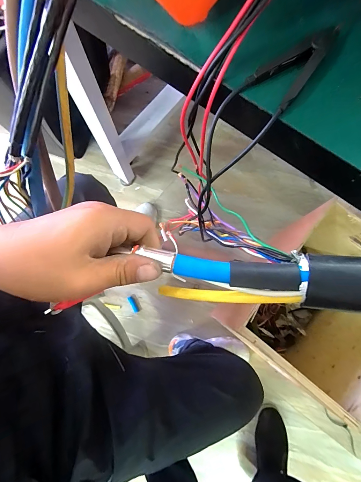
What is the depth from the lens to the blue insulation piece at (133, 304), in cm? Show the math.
Edge pixels: (130, 296), (138, 312)
Actual size across the line of sight: about 6.7 cm
Size in the image = sqrt((138 - 130)^2 + (312 - 296)^2) = 18 px
Focal length: about 260 px
Distance from the camera = focal length * actual size / size in the image = 260 * 6.7 / 18 = 96.8 cm
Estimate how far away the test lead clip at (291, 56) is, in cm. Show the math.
Edge pixels: (249, 81), (338, 28)
Actual size across the line of sight: about 7.8 cm
Size in the image = sqrt((338 - 249)^2 + (81 - 28)^2) = 104 px
Distance from the camera = focal length * actual size / size in the image = 260 * 7.8 / 104 = 19.5 cm
